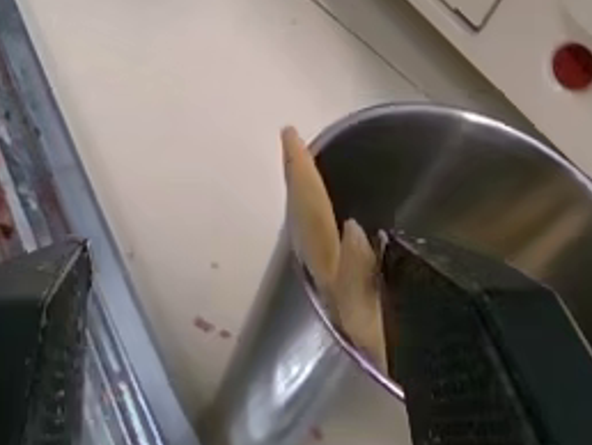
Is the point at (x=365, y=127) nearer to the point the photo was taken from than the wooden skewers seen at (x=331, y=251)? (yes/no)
No.
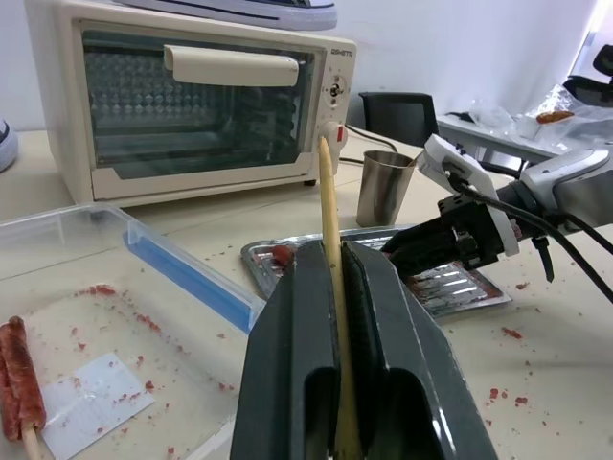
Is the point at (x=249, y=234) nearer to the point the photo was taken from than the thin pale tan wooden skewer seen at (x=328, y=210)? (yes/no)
No.
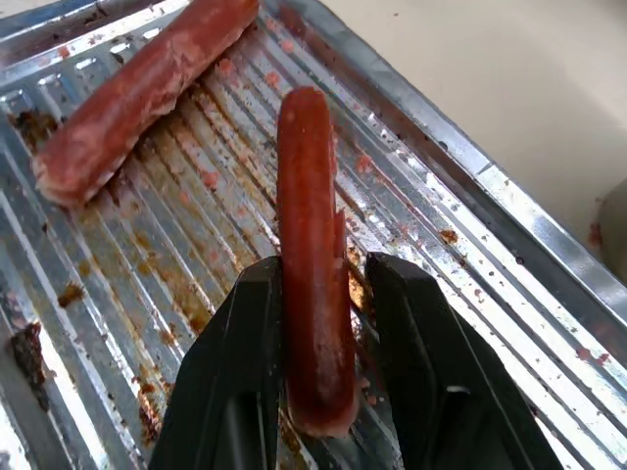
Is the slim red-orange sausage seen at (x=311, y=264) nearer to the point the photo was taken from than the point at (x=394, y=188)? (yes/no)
Yes.
